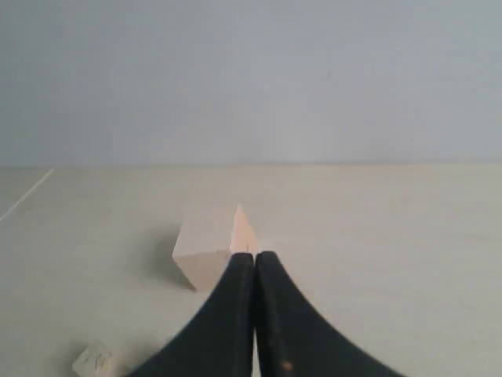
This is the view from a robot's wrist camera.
1. How far are the tips of the gripper jaws from the large pale wood cube at 213,233, in cm?
39.6
